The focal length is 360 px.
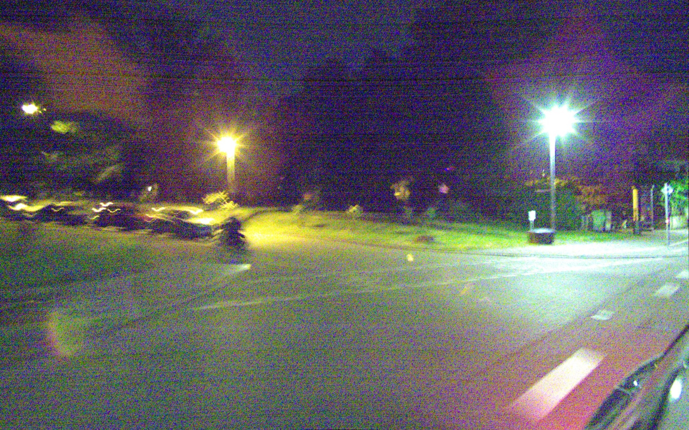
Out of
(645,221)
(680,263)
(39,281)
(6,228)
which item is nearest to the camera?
(39,281)

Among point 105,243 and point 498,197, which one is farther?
point 498,197

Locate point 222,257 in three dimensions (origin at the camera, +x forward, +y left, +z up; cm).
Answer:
(1060, 350, -134)

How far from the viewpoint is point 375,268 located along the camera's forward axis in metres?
9.29

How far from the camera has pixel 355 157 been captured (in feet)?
105

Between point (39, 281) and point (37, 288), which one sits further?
point (39, 281)

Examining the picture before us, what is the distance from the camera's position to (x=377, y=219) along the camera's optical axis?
88.2 ft

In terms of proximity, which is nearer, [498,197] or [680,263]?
[680,263]

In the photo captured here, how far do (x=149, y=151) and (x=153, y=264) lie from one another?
1202 inches

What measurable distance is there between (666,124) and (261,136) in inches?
2292

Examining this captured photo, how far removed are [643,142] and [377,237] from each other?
174 ft

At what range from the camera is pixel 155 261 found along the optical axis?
10.1m

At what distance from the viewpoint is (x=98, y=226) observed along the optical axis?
20189mm

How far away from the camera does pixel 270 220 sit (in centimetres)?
2680

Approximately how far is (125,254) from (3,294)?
3.91 metres

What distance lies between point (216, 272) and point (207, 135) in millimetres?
35190

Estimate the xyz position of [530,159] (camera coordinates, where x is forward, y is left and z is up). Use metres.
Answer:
(30.46, -16.28, 4.19)

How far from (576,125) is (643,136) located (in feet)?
106

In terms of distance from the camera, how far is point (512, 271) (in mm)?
9052

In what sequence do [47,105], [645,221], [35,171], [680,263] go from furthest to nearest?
[645,221], [35,171], [680,263], [47,105]

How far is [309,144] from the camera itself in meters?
33.9

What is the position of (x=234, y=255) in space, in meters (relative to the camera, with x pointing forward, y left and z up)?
(11.16, 3.29, -1.34)

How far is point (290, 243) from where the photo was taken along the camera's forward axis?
15.9 meters
